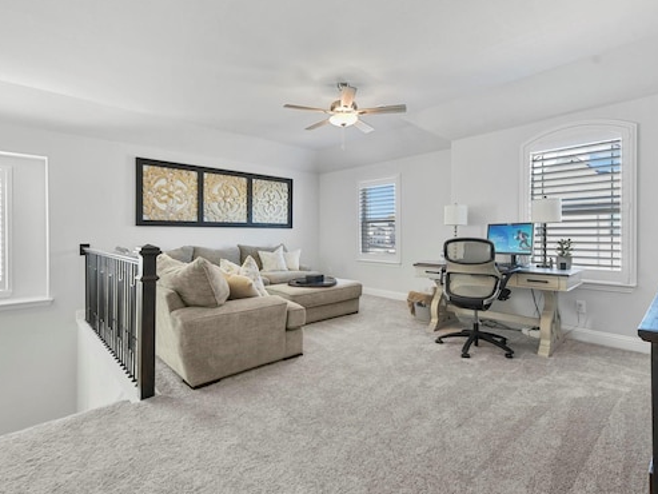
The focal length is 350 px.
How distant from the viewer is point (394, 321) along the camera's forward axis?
14.6ft

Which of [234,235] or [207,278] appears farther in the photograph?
[234,235]

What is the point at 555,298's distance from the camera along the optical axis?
11.1ft

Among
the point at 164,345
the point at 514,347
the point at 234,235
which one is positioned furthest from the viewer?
the point at 234,235

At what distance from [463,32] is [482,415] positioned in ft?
8.62

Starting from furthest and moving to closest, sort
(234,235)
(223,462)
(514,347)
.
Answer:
(234,235), (514,347), (223,462)

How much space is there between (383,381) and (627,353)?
243cm

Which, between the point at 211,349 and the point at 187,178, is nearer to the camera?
the point at 211,349

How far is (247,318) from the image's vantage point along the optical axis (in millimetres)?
2780

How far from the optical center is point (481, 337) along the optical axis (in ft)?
11.2

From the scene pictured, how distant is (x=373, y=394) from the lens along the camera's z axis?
2.47 meters

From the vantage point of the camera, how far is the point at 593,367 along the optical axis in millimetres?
2968

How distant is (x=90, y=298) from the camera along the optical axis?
4044mm

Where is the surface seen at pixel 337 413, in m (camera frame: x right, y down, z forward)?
(0.05, 1.03, 2.21)

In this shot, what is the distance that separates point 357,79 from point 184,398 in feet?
9.98

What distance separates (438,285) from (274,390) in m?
2.35

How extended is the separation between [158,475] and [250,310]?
51.3 inches

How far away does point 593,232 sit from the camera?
3.59 meters

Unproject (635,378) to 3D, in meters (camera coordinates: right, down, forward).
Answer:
(2.34, 1.00, 2.74)

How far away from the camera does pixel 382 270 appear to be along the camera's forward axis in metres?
6.15

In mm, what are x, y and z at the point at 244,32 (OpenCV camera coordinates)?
(-618, -1569, 2454)

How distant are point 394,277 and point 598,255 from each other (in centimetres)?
293
